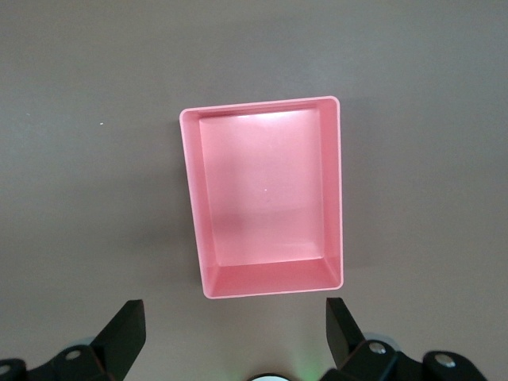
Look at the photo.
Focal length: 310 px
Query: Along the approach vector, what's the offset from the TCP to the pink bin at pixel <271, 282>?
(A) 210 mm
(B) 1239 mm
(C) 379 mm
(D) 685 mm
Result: (C) 379 mm
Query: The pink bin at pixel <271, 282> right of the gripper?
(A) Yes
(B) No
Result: (A) Yes
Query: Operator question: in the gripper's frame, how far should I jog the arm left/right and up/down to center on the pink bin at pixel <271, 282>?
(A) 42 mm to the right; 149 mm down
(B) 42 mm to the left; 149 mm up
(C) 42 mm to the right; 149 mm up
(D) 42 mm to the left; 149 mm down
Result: (A) 42 mm to the right; 149 mm down
